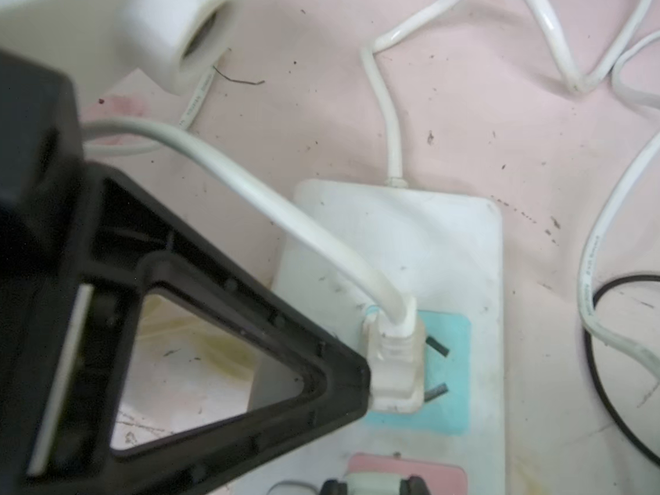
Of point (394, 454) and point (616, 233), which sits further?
point (616, 233)

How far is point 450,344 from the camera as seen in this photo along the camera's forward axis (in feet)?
0.443

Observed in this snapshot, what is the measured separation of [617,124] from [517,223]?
0.074 meters

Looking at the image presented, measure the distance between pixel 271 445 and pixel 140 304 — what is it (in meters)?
0.046

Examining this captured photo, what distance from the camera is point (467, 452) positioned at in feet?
0.399

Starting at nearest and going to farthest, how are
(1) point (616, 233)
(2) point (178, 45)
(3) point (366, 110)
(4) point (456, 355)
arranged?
(2) point (178, 45) < (4) point (456, 355) < (1) point (616, 233) < (3) point (366, 110)

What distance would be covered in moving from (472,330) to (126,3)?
132mm

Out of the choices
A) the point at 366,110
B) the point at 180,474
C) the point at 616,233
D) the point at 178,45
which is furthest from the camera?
the point at 366,110

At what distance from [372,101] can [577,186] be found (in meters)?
0.103

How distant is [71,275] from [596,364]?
0.164m

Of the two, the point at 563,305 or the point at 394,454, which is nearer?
the point at 394,454

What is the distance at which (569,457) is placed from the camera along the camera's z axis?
126 mm

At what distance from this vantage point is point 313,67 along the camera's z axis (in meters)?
0.208

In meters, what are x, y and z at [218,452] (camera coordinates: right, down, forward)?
(-0.025, 0.044, 0.088)

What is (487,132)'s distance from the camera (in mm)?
183

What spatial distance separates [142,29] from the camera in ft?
0.337

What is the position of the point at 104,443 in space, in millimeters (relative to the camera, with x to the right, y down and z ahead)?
(-39, 32, 69)

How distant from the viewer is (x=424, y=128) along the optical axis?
0.614ft

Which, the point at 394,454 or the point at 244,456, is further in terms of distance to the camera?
the point at 394,454

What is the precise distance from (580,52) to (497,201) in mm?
97

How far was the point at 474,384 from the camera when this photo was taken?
12.9 centimetres

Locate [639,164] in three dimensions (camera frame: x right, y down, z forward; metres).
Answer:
(0.142, -0.035, 0.169)

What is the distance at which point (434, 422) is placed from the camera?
0.126m
